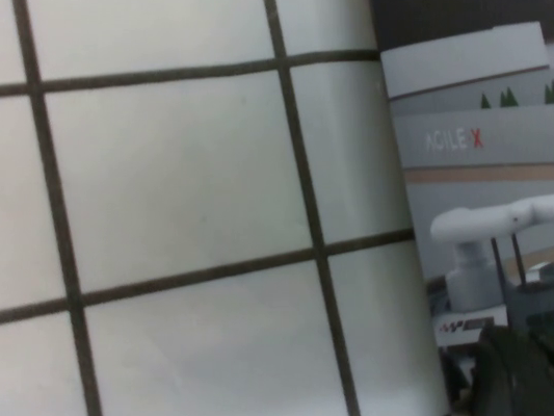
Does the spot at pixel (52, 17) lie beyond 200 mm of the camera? no
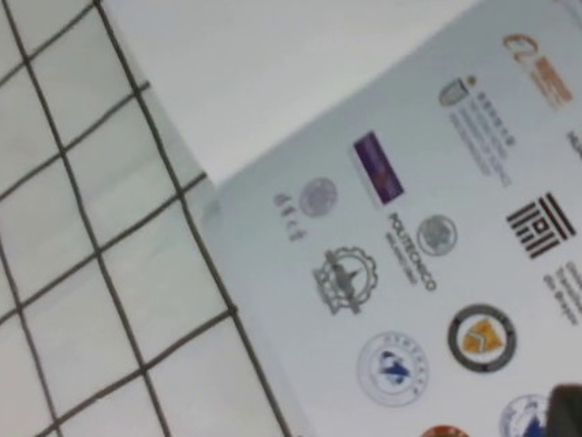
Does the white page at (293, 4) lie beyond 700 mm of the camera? no
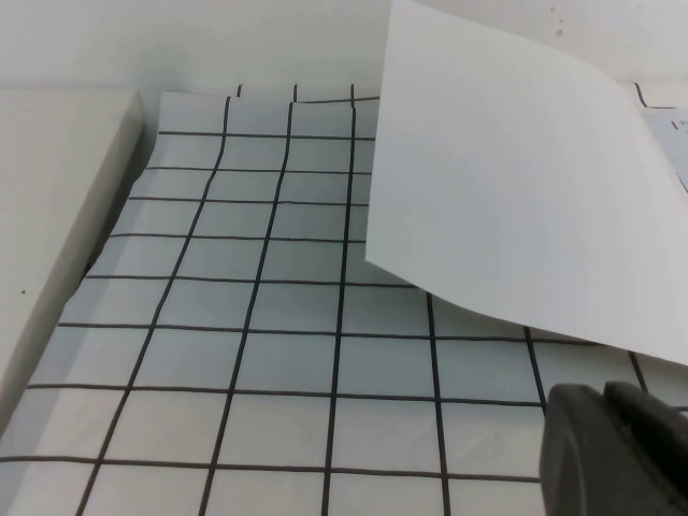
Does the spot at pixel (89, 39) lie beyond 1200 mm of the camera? no
